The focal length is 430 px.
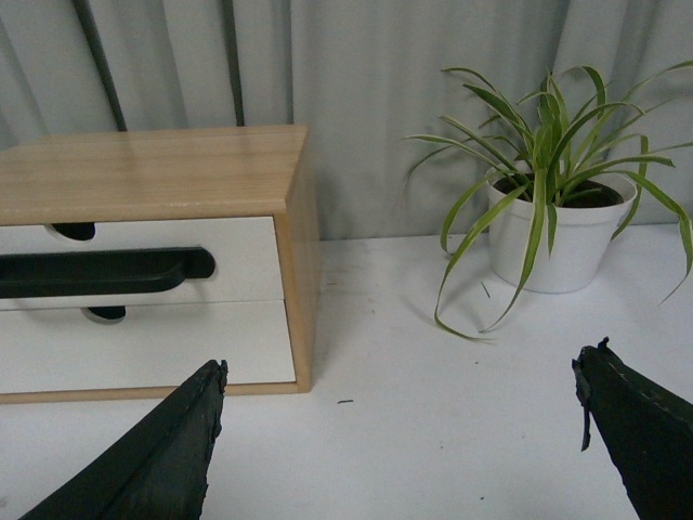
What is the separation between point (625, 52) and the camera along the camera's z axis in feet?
1.873

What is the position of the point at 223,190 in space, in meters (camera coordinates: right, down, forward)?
(-0.101, -0.062, 0.353)

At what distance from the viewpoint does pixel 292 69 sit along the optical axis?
1.858ft

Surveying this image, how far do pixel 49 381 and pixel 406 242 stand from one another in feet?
1.697

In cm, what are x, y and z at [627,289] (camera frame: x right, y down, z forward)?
(37.8, 3.3, 57.6)

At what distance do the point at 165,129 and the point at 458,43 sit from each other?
42.2 centimetres

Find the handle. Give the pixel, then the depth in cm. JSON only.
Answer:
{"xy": [103, 272], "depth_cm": 33.2}

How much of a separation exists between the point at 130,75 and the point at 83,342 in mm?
368

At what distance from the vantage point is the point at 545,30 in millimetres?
561

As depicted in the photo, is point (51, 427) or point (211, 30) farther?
point (211, 30)

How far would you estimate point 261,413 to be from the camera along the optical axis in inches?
16.59

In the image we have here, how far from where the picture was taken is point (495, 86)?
0.597 meters

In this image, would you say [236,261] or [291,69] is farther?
[291,69]

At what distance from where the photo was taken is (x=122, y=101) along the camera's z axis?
22.84 inches

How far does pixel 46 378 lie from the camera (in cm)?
41.7

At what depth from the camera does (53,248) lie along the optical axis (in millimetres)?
344

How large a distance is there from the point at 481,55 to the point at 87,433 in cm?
63.5

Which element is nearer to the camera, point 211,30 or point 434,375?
point 434,375
